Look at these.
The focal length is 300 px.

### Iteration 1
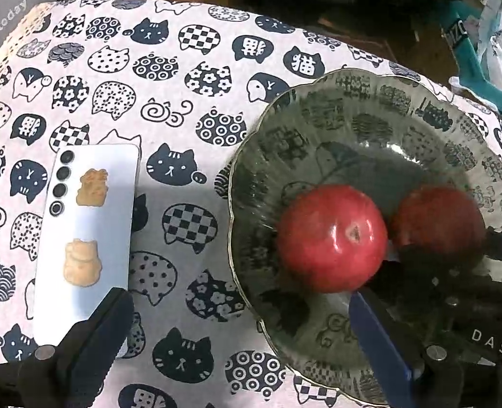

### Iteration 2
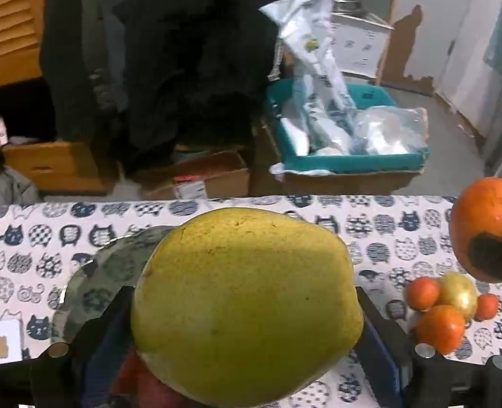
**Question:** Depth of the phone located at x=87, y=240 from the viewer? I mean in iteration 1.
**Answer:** The camera sees the phone located at x=87, y=240 at a depth of 18.9 cm.

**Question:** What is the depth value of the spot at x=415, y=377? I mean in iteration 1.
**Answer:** In camera coordinates, the spot at x=415, y=377 has a depth of 6.1 cm.

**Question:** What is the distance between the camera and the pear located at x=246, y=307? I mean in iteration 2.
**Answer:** The distance from the camera to the pear located at x=246, y=307 is 7.1 cm.

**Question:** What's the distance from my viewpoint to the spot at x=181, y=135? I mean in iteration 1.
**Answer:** The distance from the camera to the spot at x=181, y=135 is 23.7 cm.

